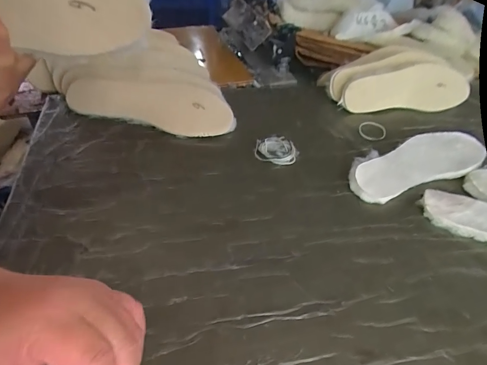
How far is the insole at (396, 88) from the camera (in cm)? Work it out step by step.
Endpoints: (343, 92), (470, 89)
Actual size ≈ 25.1 cm
Apparent size = √((470 - 343)² + (92 - 89)²) = 127 px
Focal length ≈ 320 px
Distance = focal length × actual size / apparent size = 320 × 25.1 / 127 = 63.2 cm
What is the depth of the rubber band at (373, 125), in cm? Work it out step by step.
Endpoints: (358, 131), (386, 131)
Actual size ≈ 5.0 cm
Apparent size = 386 - 358 = 28 px
Distance = focal length × actual size / apparent size = 320 × 5.0 / 28 = 57.1 cm
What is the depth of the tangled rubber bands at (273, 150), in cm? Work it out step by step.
Endpoints: (256, 144), (298, 154)
Actual size ≈ 7.0 cm
Apparent size = √((298 - 256)² + (154 - 144)²) = 43 px
Distance = focal length × actual size / apparent size = 320 × 7.0 / 43 = 52.1 cm
